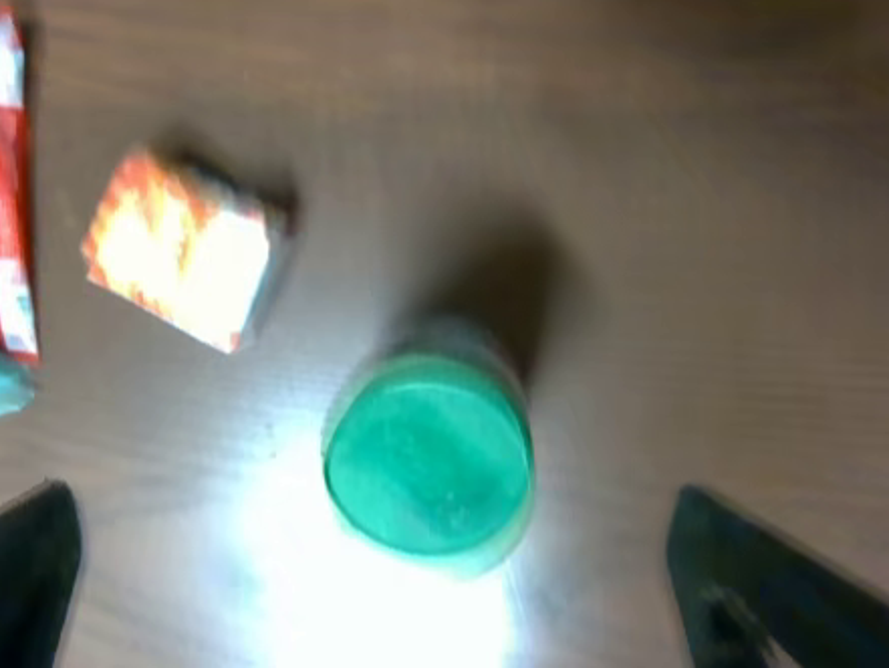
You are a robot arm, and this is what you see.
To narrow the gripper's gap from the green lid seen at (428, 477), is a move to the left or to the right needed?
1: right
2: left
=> 1
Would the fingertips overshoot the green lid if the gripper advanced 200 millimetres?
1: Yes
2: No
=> 1
